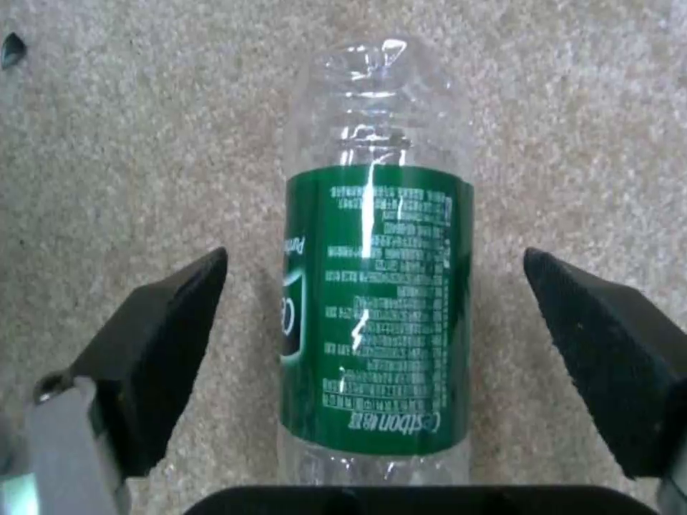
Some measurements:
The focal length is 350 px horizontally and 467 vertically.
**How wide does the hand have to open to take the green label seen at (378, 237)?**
Best guess: 0.055 m.

